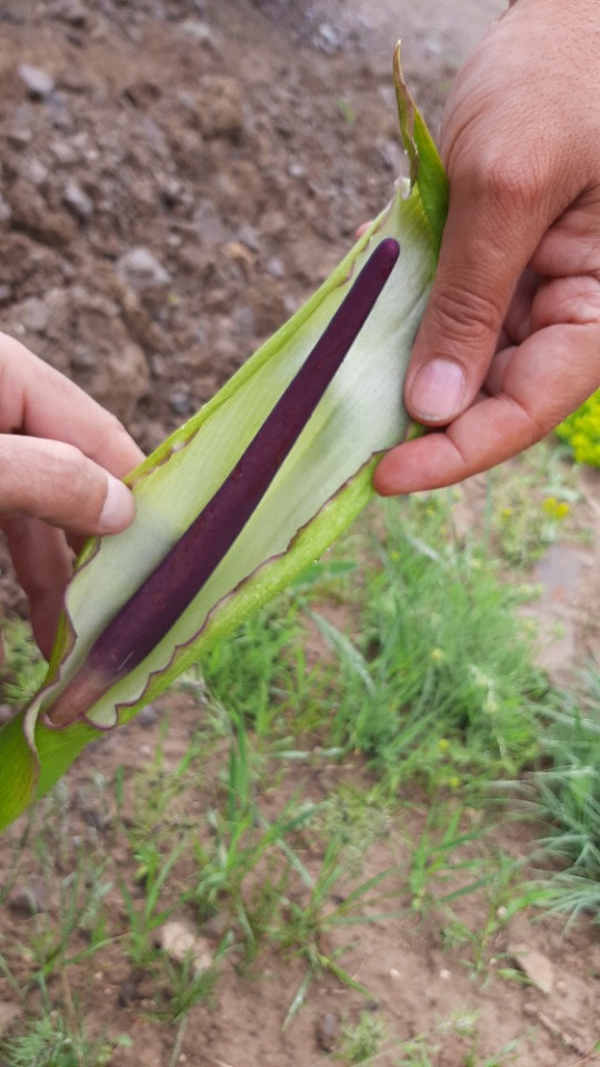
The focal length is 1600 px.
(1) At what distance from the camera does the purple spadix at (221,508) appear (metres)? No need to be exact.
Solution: approximately 0.40 metres
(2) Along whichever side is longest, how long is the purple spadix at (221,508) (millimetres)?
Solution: approximately 145 millimetres
